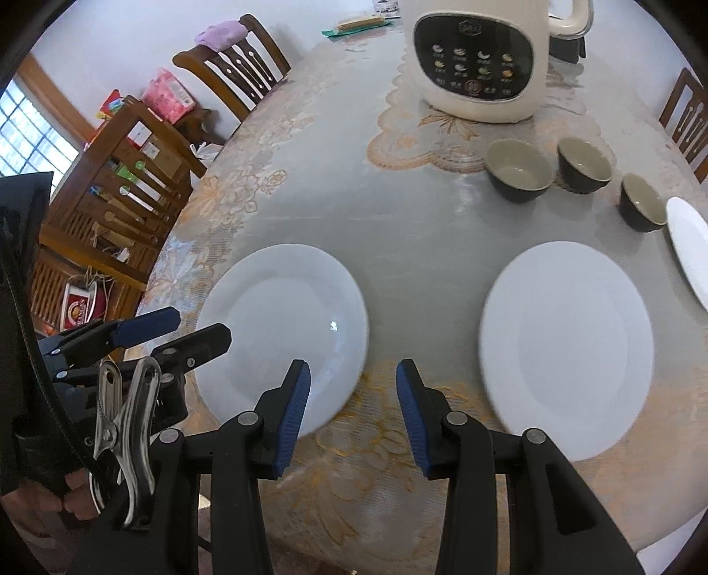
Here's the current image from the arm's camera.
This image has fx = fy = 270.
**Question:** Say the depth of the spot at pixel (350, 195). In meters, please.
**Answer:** 0.233

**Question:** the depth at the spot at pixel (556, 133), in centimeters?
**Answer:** 20.5

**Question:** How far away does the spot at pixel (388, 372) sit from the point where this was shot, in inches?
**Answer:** 6.7

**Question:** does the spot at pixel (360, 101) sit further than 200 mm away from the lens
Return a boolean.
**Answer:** True

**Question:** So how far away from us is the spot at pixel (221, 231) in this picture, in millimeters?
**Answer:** 265

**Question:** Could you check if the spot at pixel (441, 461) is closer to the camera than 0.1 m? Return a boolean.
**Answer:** True

